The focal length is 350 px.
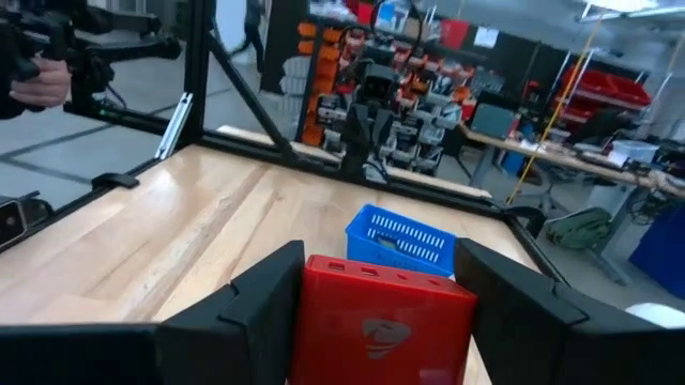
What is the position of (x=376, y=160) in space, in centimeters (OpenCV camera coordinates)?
(7.2, -7.6, 77.7)

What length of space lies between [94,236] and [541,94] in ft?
13.62

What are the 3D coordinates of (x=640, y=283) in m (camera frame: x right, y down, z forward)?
(2.035, 0.612, 2.355)

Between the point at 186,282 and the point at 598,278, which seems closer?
the point at 186,282

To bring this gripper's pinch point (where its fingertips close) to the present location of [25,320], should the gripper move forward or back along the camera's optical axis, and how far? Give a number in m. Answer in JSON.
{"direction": "forward", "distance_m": 0.193}

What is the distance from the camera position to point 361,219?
51.8cm

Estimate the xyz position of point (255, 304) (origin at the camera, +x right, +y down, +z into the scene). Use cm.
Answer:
(-1.7, 2.1, 6.6)

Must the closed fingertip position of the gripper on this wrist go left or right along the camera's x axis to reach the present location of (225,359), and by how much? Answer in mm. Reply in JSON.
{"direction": "left", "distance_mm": 29}

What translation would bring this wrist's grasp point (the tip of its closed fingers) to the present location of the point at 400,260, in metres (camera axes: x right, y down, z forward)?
(0.062, 0.065, 0.334)

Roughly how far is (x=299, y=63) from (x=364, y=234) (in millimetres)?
2403

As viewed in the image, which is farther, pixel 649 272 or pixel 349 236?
pixel 649 272

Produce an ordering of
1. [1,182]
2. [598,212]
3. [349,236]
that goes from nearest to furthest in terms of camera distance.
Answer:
[349,236]
[1,182]
[598,212]

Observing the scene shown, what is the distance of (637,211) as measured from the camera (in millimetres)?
2456

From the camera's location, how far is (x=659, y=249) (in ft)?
7.94

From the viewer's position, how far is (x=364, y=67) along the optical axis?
56.3 centimetres

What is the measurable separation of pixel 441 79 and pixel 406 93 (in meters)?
0.23

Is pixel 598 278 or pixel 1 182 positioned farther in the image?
pixel 598 278

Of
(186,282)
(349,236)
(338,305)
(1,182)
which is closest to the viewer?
(338,305)

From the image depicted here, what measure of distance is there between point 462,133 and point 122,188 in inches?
77.71

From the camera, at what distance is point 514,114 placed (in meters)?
2.09

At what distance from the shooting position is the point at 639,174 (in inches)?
86.82

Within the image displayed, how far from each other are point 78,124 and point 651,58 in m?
5.67

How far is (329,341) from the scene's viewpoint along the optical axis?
0.269 ft

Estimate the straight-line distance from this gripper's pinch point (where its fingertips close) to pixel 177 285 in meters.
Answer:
0.34

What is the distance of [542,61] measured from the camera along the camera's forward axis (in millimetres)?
3694

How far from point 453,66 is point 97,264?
213.7cm

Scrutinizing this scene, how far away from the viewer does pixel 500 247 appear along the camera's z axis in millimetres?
648
